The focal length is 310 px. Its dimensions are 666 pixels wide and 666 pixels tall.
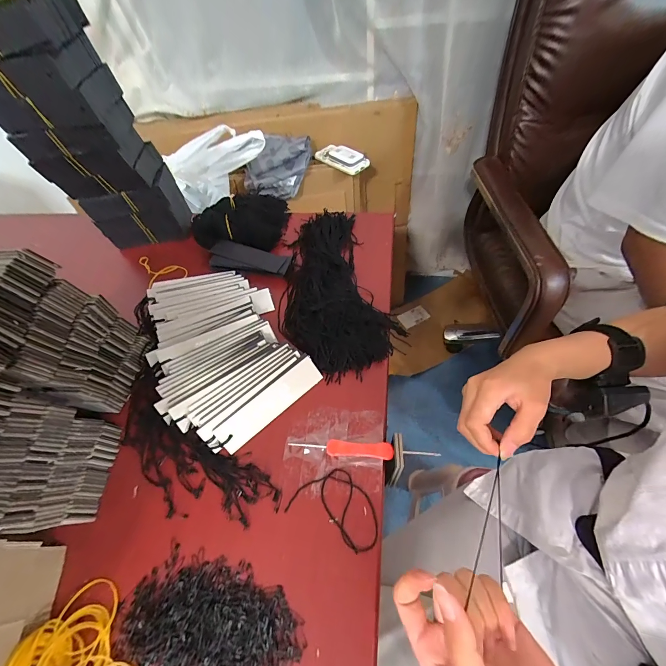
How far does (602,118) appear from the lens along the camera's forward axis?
66.5 centimetres

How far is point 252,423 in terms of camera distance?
33.5cm

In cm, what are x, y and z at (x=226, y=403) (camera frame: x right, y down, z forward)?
(-11.6, 7.6, 33.4)

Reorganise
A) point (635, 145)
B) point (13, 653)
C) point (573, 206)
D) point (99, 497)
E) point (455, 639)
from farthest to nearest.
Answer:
point (573, 206) > point (635, 145) > point (99, 497) > point (13, 653) > point (455, 639)

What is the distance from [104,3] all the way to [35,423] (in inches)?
45.28

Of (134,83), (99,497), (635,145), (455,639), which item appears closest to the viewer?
(455,639)

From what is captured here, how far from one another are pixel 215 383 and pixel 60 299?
161mm

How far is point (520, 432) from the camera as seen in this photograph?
0.931 ft

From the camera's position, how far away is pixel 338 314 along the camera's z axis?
395 mm

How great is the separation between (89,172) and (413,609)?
0.623 metres

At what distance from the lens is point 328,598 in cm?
25.1

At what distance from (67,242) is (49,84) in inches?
19.52

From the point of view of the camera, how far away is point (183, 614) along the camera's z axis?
0.248 metres

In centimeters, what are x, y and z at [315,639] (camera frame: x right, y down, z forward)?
(-1.3, 23.6, 23.8)

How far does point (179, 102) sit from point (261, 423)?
3.460 ft

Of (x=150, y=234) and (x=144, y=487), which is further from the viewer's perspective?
(x=150, y=234)

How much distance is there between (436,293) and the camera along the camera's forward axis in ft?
4.243

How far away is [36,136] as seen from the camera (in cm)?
38.9

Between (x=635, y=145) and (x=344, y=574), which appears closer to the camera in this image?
(x=344, y=574)

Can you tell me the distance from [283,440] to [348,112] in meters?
0.920

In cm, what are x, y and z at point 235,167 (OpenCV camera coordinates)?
(-21.7, -36.8, 68.3)

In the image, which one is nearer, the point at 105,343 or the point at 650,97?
the point at 105,343

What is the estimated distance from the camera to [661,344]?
35.2cm
